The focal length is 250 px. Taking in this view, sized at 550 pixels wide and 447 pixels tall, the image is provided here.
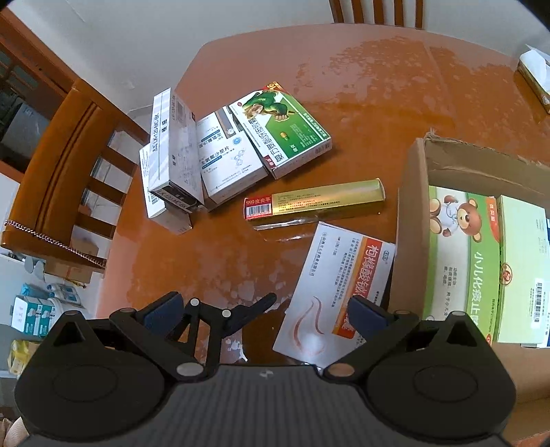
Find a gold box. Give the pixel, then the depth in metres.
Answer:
(316, 203), 0.231 metres

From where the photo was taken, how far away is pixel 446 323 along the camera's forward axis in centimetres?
7.1

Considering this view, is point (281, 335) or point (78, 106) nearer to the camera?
point (281, 335)

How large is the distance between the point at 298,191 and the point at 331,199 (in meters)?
0.032

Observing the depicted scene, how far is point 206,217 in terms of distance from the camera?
0.307 metres

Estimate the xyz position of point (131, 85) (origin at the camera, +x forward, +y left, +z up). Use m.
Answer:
(1.361, 0.935, 1.042)

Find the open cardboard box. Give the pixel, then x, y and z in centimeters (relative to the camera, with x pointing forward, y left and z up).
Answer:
[409,220], at (16.3, -10.3, 1.1)

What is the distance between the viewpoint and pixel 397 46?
31.3cm

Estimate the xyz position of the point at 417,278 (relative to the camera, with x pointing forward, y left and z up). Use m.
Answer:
(0.133, -0.091, -0.025)

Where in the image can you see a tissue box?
(536, 79)

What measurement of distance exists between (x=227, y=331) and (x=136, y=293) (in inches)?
7.15

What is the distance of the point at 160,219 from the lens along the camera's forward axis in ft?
0.869

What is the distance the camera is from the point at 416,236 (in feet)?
0.470

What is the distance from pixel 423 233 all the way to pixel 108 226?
59.8 centimetres

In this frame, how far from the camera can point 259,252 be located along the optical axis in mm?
273

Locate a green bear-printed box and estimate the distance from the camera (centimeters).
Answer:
(461, 254), 16.6 centimeters

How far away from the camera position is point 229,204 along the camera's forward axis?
0.302 m

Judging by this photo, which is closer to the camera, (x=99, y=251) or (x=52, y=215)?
(x=52, y=215)

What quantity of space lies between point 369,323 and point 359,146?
236mm

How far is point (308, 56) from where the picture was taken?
353 millimetres
